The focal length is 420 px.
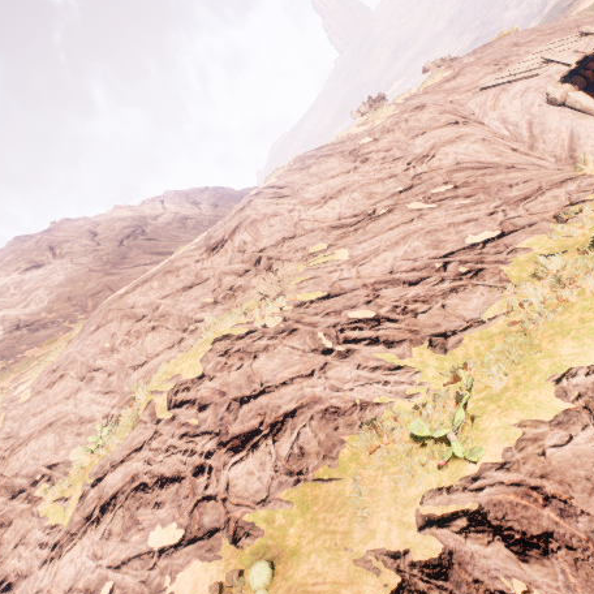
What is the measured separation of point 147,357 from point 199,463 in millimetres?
4700

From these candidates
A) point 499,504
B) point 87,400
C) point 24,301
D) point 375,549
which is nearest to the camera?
point 499,504

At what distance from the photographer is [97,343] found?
1125cm

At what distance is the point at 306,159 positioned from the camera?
1303cm

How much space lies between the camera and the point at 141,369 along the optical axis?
983 centimetres

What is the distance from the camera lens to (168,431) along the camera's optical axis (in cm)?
674

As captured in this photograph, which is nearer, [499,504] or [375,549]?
[499,504]

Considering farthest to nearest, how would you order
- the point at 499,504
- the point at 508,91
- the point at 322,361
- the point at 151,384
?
the point at 508,91, the point at 151,384, the point at 322,361, the point at 499,504

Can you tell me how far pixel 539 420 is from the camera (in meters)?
3.83

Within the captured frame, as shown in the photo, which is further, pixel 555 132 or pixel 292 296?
pixel 555 132

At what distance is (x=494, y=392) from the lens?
448 centimetres

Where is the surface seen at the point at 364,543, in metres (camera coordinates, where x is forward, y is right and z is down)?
(3.84, 0.58, 2.17)

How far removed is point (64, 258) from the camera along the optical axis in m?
29.5

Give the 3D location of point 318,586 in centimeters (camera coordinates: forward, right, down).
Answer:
(371, 17, 247)

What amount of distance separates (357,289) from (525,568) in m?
4.94

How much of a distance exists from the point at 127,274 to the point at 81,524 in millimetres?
20562

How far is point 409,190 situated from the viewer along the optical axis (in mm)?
10179

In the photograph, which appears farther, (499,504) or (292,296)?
(292,296)

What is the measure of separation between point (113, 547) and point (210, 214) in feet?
123

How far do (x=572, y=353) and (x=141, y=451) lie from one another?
6.10 m

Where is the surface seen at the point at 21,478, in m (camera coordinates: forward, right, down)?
(8.94, -5.99, 3.91)

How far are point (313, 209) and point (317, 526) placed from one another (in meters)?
8.36

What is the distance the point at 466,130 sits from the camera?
11.1 metres
